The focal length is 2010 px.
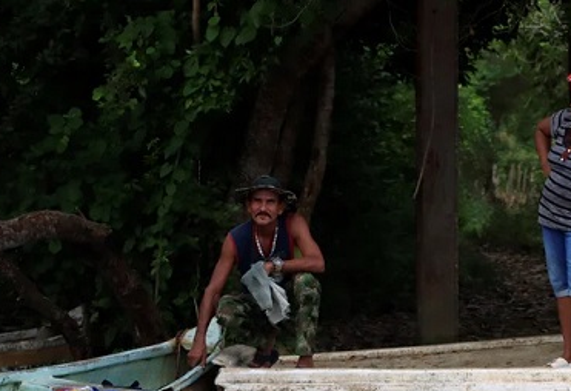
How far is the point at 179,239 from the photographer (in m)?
16.1

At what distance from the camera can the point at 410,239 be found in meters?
19.9

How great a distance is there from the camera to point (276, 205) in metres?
12.8

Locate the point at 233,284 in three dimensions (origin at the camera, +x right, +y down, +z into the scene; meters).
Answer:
(-0.40, 0.68, 15.37)

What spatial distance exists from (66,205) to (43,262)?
849mm

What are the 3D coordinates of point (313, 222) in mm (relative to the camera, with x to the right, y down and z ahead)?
(251, 244, 18301)

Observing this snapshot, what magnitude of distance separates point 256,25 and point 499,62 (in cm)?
1406

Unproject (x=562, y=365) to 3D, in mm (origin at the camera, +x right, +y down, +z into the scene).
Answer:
(1643, 1009, 12019)

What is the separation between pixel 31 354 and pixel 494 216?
32.4ft

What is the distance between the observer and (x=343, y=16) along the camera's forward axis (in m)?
16.0

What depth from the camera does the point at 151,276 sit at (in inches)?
639

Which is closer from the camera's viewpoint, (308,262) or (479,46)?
(308,262)

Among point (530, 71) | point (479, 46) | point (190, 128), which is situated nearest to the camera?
point (190, 128)

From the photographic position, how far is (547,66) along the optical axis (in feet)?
74.3

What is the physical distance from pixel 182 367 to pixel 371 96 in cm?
534

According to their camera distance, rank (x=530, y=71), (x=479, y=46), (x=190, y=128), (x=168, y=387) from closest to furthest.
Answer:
(x=168, y=387)
(x=190, y=128)
(x=479, y=46)
(x=530, y=71)

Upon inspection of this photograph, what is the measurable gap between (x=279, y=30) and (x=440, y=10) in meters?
1.38

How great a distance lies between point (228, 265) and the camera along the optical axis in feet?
42.1

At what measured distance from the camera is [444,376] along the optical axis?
1193 cm

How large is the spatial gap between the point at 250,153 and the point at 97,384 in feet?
11.0

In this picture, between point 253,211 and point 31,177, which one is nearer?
point 253,211

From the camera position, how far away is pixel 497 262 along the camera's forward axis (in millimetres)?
23113

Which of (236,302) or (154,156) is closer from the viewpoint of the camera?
(236,302)
